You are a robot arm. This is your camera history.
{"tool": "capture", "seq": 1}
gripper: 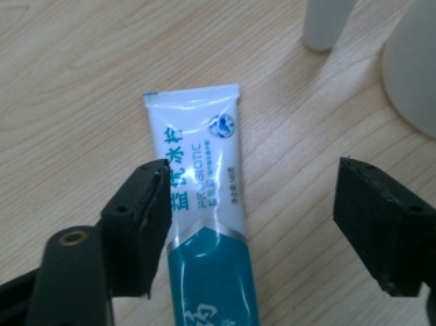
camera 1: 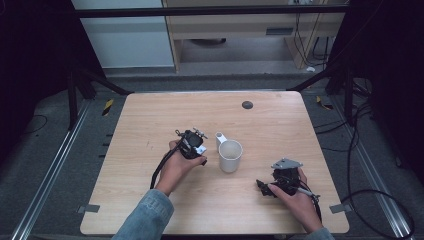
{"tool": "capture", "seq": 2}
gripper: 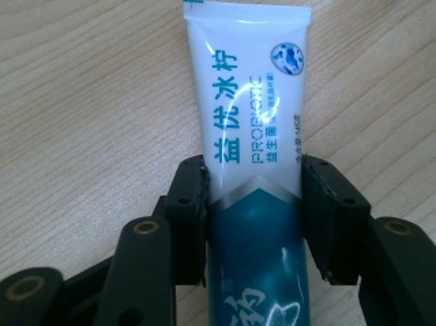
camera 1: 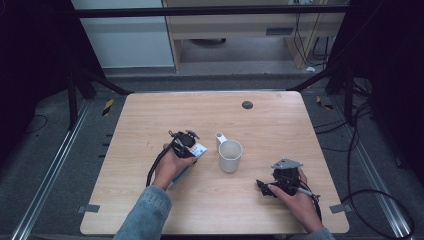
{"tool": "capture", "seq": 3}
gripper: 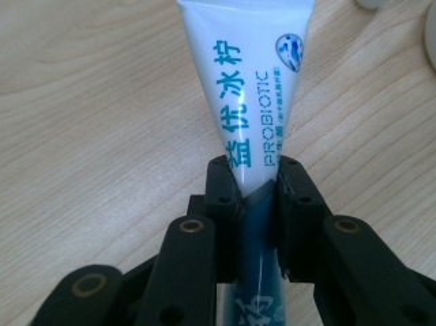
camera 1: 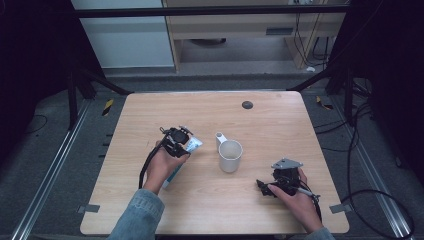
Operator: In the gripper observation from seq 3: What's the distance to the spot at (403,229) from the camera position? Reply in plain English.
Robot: Roughly 14.4cm from the viewpoint.
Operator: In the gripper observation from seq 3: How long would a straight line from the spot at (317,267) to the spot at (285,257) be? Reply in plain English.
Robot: I get 0.9cm.
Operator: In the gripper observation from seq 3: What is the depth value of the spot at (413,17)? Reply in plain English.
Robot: The spot at (413,17) sits about 15.5cm away.
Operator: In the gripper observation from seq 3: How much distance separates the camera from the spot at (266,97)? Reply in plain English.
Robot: 8.1cm from the camera.
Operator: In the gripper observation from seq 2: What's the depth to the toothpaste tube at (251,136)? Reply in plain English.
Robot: 8.0cm or so.
